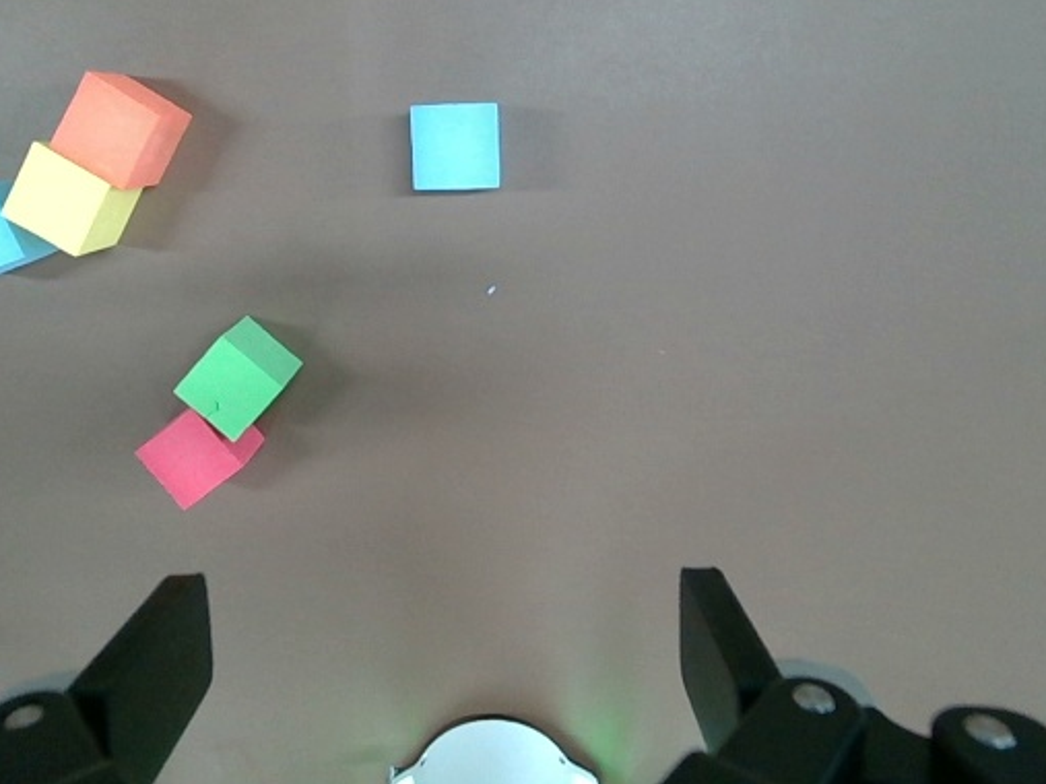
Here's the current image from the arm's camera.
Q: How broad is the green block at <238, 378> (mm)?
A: 79 mm
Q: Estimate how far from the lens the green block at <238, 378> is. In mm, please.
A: 589 mm
